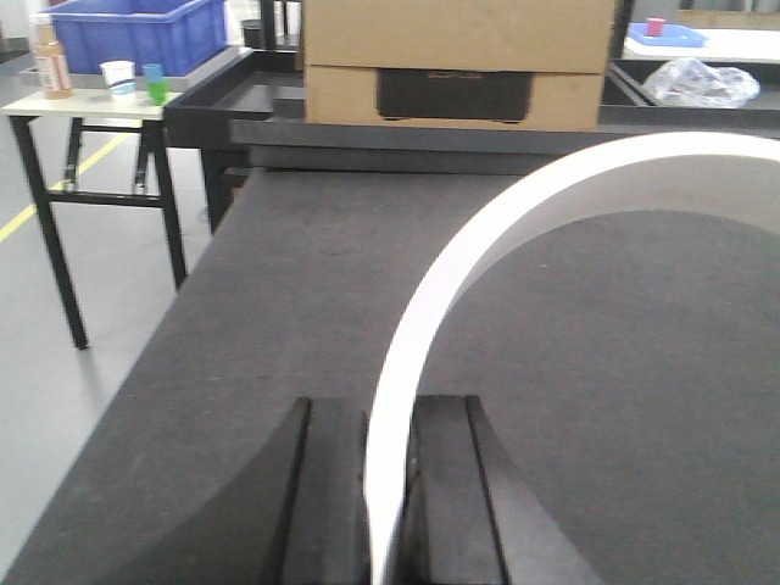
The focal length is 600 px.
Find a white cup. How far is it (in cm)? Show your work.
Position in the image: (117, 72)
Edges: (117, 61), (117, 100)
Apparent span = 100 − 61 = 39 px
Actual span ≈ 10.8 cm
Depth = focal length × actual span / apparent span = 600 × 10.8 / 39 = 166.2 cm
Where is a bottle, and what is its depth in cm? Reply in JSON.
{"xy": [50, 54], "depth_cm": 155.3}
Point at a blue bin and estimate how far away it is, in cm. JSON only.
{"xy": [174, 33], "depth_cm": 172.1}
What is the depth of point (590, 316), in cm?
67.5
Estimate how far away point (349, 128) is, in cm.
101.2
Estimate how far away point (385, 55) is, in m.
0.985
